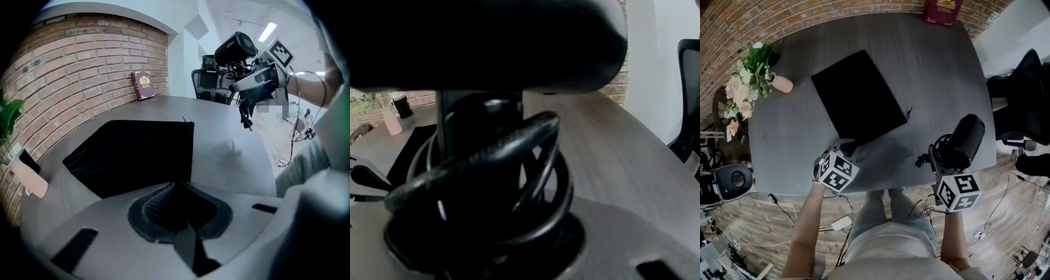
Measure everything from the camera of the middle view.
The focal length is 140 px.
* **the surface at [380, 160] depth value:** 28.6 centimetres
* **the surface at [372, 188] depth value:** 15.6 centimetres
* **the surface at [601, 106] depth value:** 49.7 centimetres
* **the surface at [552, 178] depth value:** 27.1 centimetres
